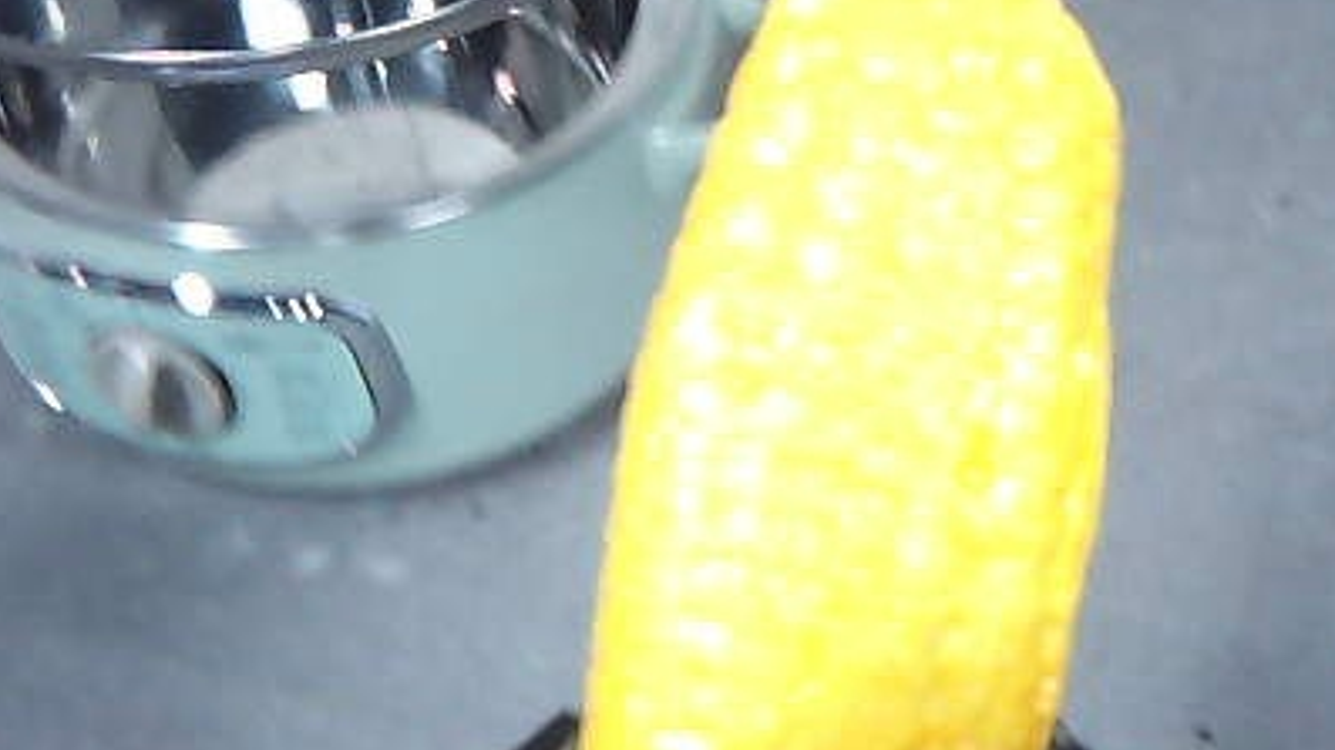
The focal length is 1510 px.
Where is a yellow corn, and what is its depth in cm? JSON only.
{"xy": [855, 533], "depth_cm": 10.0}
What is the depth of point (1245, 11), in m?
0.69
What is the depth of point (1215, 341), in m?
0.58
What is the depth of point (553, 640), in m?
0.49
